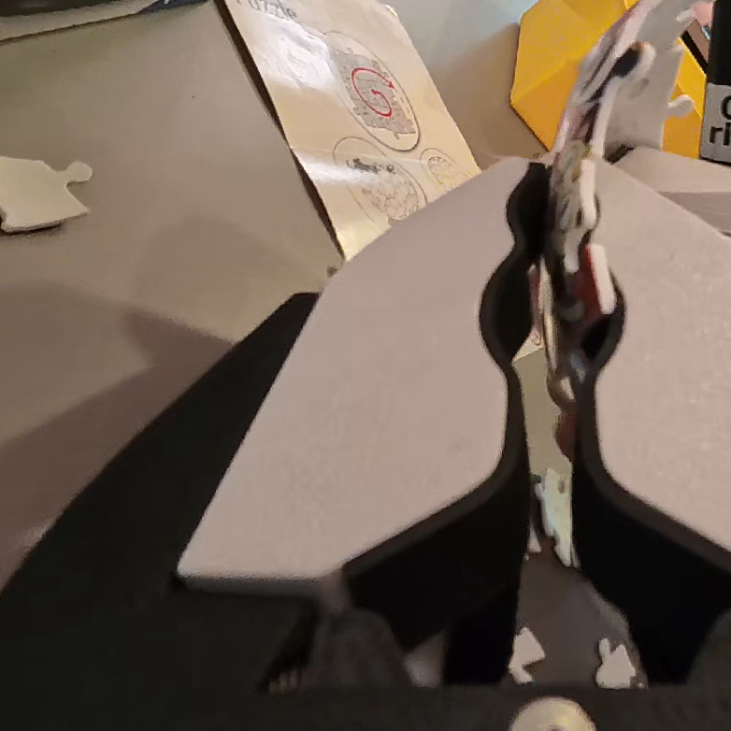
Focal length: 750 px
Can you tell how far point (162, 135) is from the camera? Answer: 23.6 cm
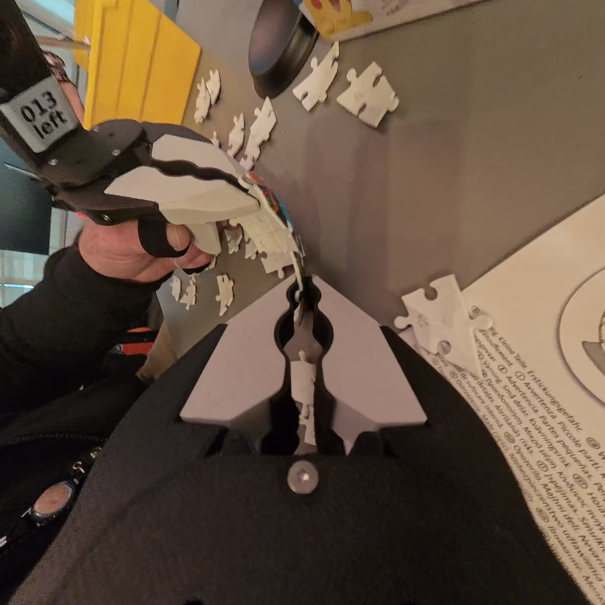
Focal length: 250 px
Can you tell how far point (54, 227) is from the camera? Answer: 347.0 cm
